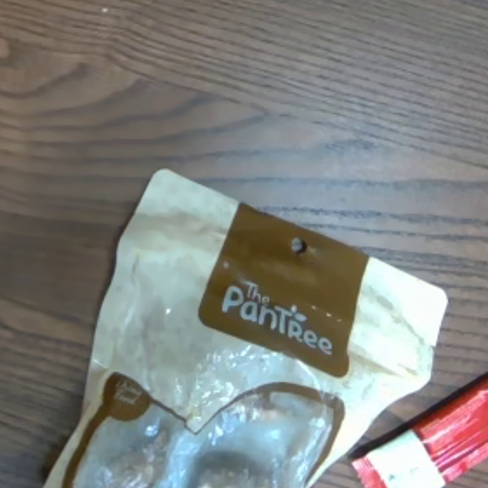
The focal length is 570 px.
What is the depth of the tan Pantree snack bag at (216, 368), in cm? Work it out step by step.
Physical size ≈ 13.6 cm
Edges: (95, 330), (374, 418)
Size in the image = √((374 − 95)² + (418 − 330)²) = 293 px
Distance = focal length × physical size / size in the image = 570 × 13.6 / 293 = 26.5 cm
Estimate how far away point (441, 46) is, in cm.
29.1
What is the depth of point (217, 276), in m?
0.252
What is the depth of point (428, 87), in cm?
28.9
